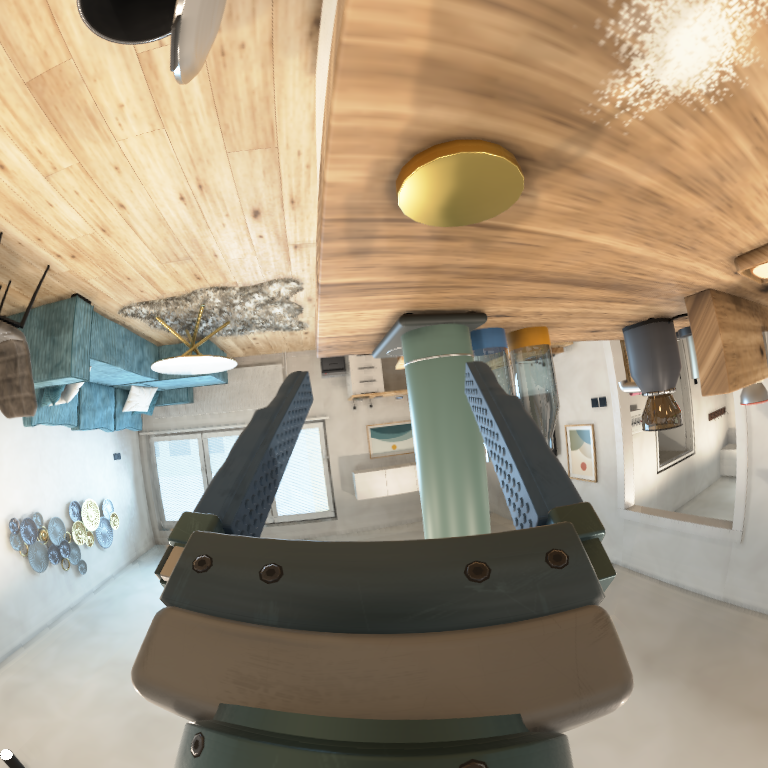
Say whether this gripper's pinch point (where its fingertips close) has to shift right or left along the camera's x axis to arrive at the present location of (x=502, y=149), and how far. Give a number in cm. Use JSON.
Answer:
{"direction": "right", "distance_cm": 5.8}

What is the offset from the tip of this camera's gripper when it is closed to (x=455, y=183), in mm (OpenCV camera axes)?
(36, -105, -11)

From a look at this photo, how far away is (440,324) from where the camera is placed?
0.419 m

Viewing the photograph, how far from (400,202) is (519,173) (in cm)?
6.8

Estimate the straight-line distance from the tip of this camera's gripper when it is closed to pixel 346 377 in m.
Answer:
4.523

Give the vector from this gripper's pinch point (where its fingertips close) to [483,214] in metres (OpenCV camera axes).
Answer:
(0.060, -0.105, 0.021)

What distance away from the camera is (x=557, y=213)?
201 millimetres

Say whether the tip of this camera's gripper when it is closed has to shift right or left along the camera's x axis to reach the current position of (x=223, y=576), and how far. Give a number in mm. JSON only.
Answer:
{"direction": "left", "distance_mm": 32}

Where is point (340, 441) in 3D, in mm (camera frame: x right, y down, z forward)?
(-594, 785, 4590)

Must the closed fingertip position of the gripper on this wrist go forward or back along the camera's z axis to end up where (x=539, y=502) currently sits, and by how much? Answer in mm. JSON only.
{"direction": "back", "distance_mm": 91}

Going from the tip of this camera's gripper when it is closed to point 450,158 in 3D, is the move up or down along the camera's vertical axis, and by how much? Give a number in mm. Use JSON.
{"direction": "up", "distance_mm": 106}

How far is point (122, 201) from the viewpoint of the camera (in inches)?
40.82

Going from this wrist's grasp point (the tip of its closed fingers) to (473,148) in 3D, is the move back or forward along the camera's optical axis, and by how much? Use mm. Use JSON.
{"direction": "back", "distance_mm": 37}

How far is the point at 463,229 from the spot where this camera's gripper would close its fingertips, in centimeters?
13.7

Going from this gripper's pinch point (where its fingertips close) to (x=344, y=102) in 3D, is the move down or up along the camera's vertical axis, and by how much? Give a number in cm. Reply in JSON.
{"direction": "up", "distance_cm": 11.4}

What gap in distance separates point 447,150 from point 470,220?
0.221ft

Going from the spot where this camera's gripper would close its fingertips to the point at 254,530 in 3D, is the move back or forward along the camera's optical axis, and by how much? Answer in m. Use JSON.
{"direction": "back", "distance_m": 0.078}

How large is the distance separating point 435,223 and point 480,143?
0.069 metres

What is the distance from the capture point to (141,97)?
0.595 m

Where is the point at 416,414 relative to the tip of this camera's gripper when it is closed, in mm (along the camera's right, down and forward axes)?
(40, 40, 266)
